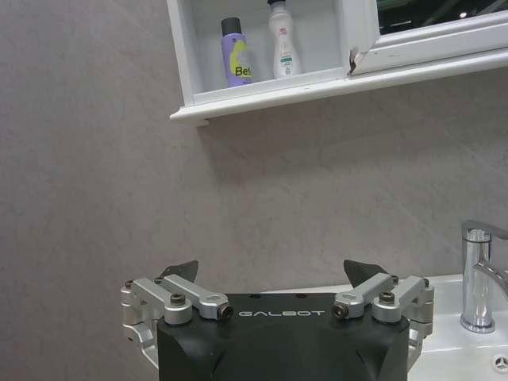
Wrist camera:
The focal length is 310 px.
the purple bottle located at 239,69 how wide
4.1 cm
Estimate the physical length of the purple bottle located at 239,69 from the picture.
11.3 cm
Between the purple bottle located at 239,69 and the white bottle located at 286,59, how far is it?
8.5 cm
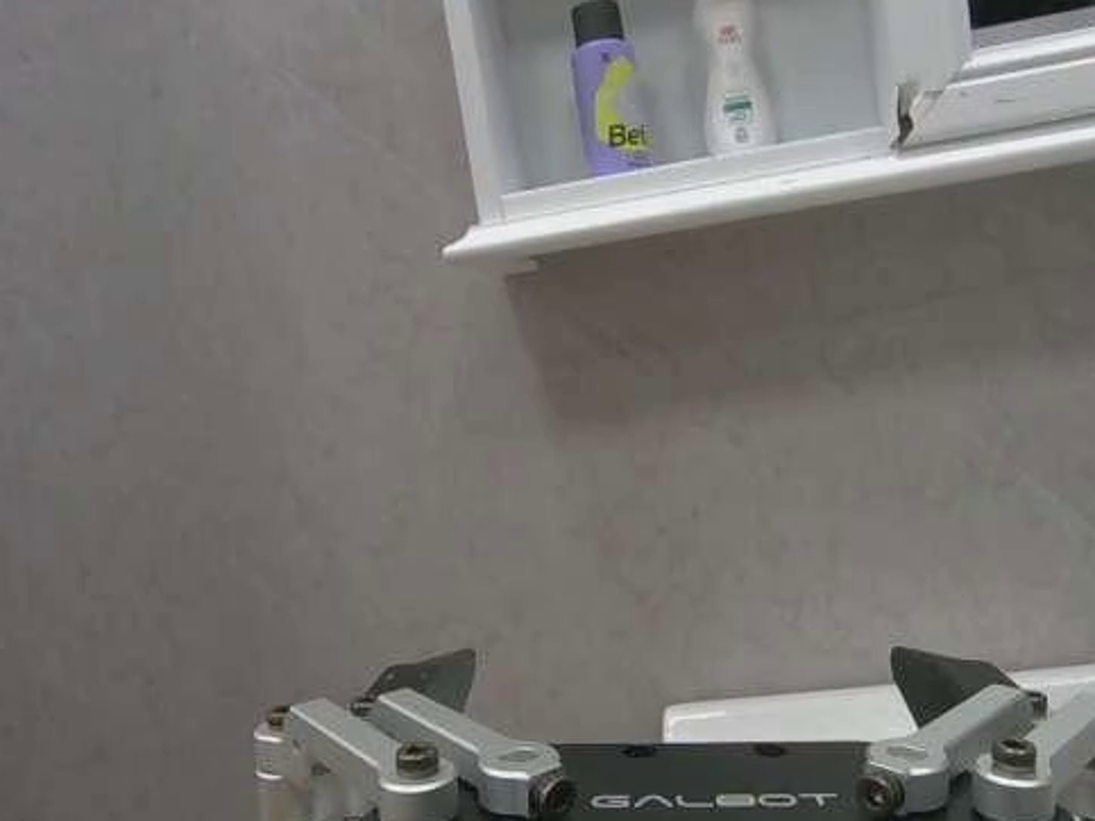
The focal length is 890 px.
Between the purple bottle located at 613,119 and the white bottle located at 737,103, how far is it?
8.6 cm
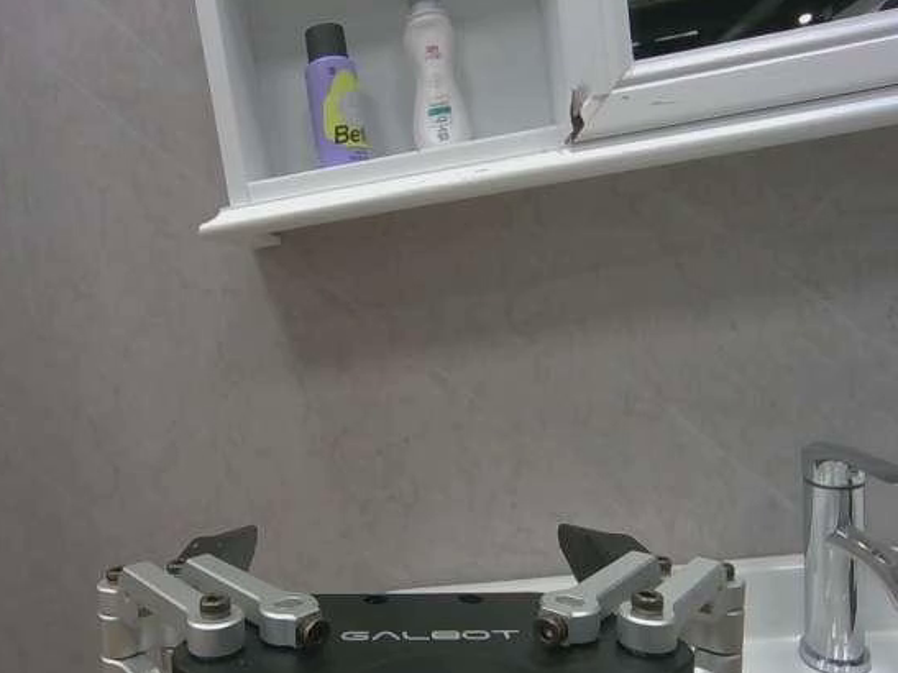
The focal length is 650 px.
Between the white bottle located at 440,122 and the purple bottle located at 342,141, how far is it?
8.5 cm
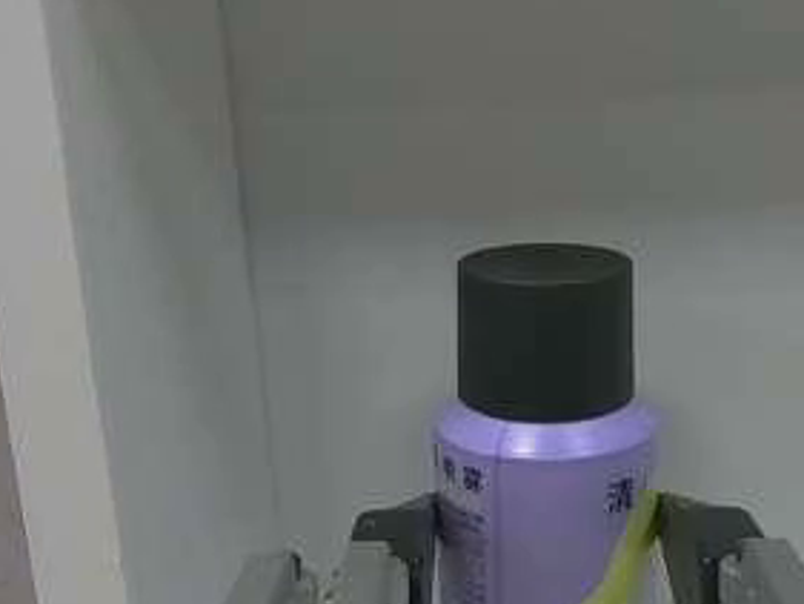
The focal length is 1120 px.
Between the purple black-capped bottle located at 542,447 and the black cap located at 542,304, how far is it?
2.7 cm
